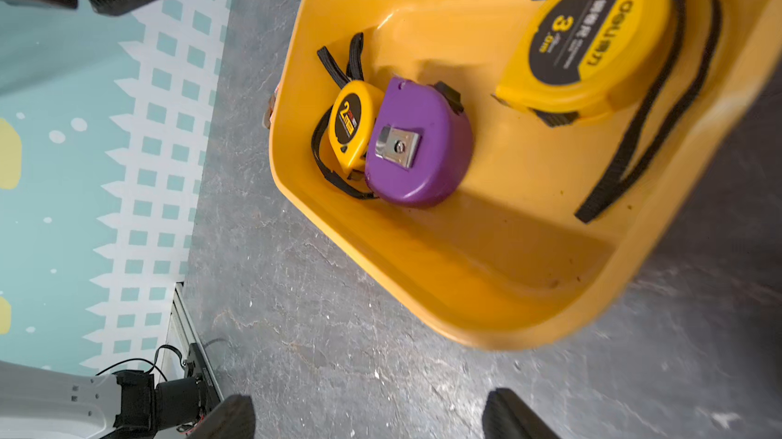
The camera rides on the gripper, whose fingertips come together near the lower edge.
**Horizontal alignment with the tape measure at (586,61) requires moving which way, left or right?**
Right.

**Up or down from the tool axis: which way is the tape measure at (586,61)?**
Up.

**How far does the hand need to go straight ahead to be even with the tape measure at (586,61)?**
0.080 metres.

